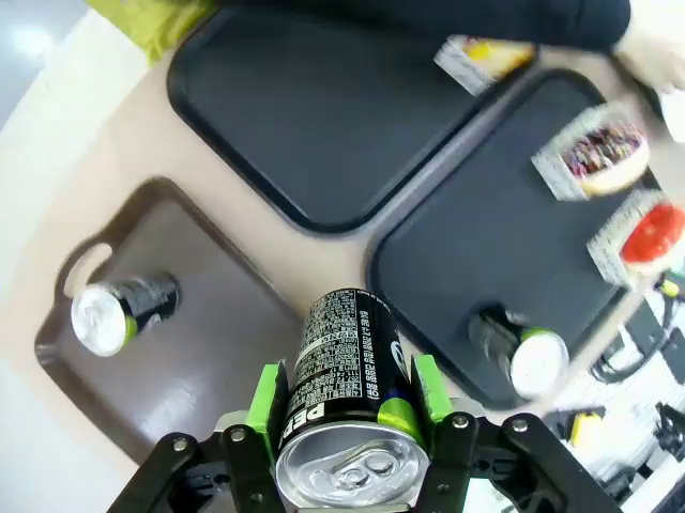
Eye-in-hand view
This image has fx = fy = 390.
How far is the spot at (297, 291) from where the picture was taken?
369mm

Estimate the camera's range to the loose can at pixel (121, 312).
245mm

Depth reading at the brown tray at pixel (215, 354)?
373mm

